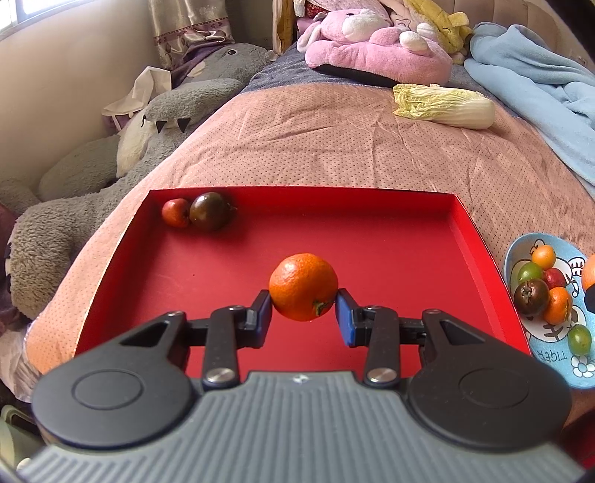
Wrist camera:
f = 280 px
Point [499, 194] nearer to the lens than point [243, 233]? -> No
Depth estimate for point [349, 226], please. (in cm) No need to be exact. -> About 27 centimeters
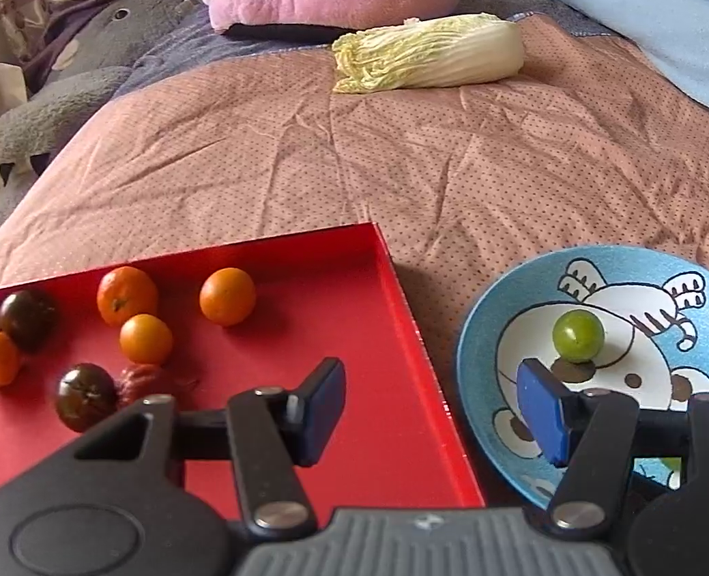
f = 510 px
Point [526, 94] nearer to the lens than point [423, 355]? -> No
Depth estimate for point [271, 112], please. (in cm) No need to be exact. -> About 50 centimeters
